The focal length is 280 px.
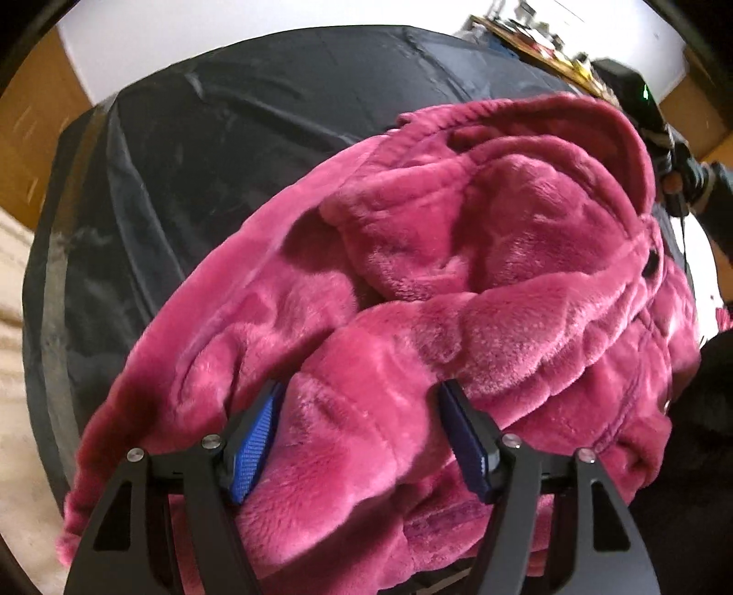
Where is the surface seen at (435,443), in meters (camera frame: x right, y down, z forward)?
(0.029, 0.055, 0.108)

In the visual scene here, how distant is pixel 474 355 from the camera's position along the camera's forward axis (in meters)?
0.11

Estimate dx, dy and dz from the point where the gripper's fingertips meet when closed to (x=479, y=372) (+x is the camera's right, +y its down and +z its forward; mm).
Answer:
(47, -11, -23)

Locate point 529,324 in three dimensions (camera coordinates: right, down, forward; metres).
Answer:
(0.066, 0.004, 0.100)

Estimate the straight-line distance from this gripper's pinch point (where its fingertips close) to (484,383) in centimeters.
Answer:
5.5

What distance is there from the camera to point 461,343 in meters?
0.11

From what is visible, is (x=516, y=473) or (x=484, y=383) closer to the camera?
(x=516, y=473)

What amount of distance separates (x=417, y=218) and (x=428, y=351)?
78 millimetres

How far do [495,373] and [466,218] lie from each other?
99 mm

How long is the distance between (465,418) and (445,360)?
0.095ft

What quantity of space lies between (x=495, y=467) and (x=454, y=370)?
4.8 cm

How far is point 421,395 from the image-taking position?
0.11m

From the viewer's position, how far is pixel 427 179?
0.15 meters

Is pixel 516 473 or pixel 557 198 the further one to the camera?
pixel 557 198

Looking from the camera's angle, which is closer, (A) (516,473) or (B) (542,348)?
(A) (516,473)

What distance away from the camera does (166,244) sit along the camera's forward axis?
6.41 inches

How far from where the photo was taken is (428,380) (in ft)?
0.38

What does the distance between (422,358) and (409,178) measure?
0.332 ft

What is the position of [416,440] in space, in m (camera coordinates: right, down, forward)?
(0.021, 0.051, 0.105)

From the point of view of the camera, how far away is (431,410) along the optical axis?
0.364ft

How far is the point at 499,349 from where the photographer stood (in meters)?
0.10

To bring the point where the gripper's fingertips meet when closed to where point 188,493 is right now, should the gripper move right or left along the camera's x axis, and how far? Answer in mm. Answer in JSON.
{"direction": "left", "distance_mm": 47}

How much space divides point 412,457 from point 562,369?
0.251ft

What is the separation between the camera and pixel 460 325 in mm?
112
